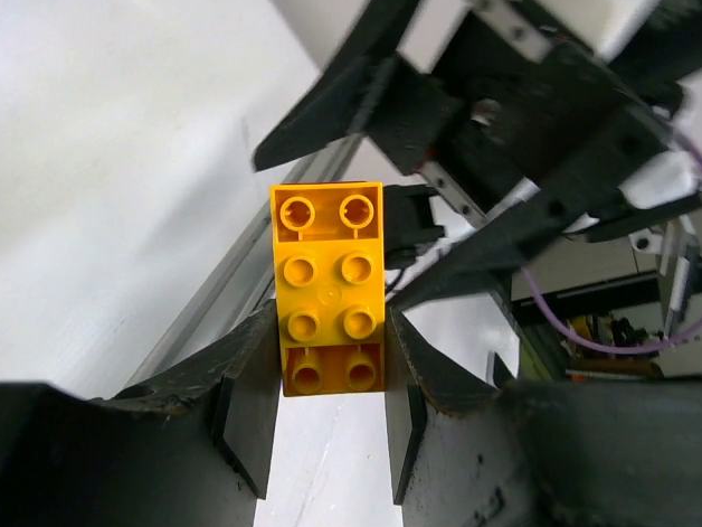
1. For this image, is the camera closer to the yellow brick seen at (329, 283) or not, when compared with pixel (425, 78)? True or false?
True
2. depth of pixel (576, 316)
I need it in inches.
Roughly 137.5 in.
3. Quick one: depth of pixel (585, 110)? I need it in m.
It's roughly 0.173 m from the lens.
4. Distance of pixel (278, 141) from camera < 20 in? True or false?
True
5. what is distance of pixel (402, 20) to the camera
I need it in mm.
Roughly 194 mm.
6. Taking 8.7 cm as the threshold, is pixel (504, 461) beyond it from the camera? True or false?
False
